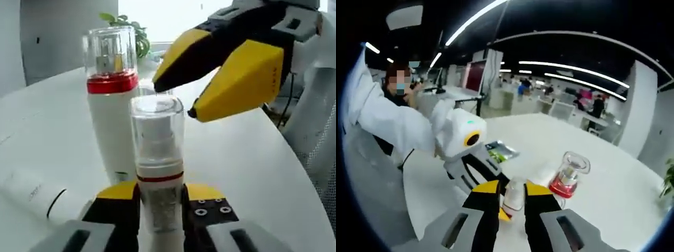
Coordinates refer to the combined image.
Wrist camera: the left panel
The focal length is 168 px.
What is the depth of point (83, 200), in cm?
12.5
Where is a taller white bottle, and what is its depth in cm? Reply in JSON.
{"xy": [111, 108], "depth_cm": 12.0}
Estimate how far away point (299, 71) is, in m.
0.07
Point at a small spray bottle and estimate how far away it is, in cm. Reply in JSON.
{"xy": [158, 159], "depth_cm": 8.4}
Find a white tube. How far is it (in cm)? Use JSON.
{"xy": [34, 193], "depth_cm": 12.2}
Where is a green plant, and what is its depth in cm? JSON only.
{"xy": [143, 44], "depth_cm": 91.6}
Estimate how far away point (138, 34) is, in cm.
87.5
